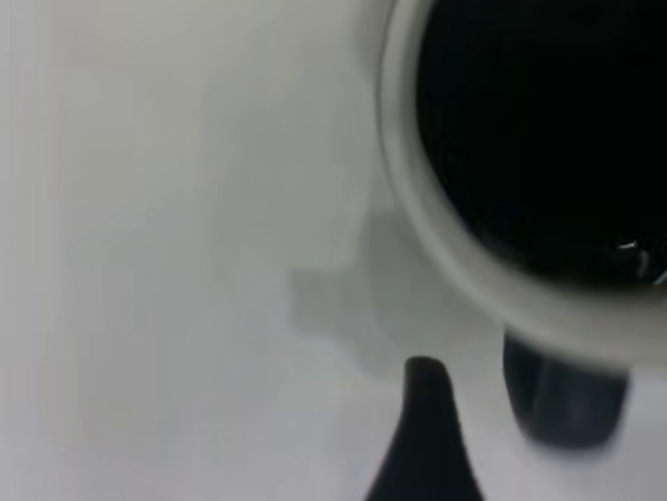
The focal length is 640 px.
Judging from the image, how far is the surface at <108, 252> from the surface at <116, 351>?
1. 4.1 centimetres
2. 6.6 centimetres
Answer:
1
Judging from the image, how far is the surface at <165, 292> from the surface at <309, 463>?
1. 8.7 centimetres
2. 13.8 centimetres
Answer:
1
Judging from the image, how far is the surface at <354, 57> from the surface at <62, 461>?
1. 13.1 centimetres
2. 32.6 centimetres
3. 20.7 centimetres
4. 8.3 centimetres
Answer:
3
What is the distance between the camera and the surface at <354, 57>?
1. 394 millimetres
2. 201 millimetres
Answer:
2
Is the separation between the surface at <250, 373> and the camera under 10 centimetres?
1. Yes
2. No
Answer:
2
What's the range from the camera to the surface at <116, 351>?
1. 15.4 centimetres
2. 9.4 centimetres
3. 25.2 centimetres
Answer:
3
